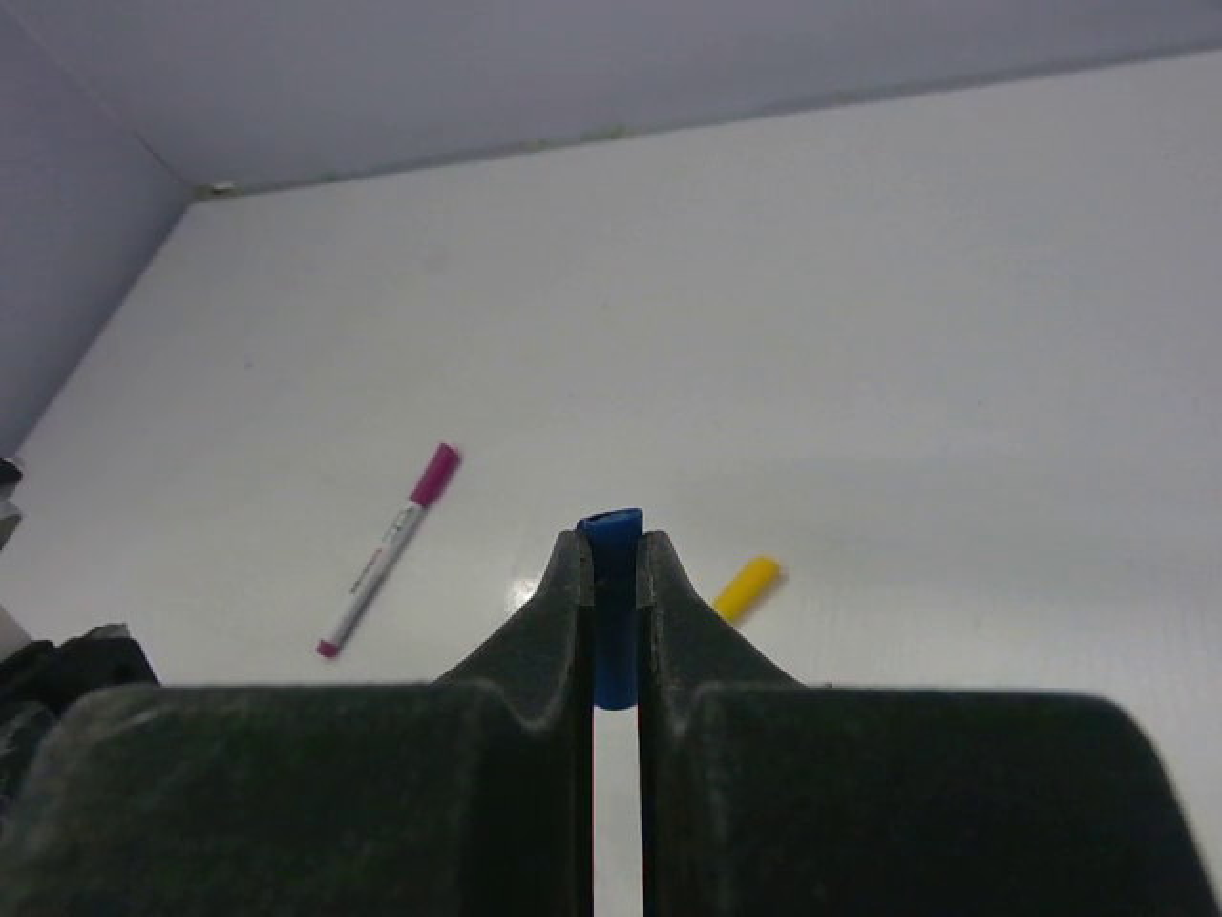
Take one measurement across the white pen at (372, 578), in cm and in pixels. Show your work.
Physical size ≈ 13.9 cm
Edges: (324, 657), (452, 449)
Size in the image = √((452 − 324)² + (657 − 449)²) = 244 px
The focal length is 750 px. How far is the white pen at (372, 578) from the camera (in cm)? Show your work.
Distance from the camera = focal length × physical size ÷ size in the image = 750 × 13.9 ÷ 244 = 42.7 cm
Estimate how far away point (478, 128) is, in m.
0.65
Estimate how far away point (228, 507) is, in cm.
51.6
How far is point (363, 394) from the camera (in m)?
0.53
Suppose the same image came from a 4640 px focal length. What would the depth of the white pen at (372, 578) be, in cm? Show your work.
Distance from the camera = focal length × physical size ÷ size in the image = 4640 × 13.9 ÷ 244 = 264.3 cm
